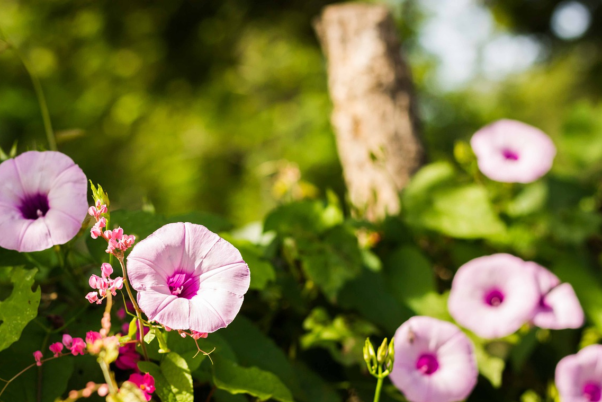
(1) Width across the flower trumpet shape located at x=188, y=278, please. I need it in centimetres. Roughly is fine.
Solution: About 6 cm
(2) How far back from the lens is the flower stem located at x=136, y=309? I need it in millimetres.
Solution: About 317 mm
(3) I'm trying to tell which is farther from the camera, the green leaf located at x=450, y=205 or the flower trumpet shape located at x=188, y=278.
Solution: The green leaf
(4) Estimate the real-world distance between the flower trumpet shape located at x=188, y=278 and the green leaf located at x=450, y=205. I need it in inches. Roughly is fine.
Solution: About 12 in
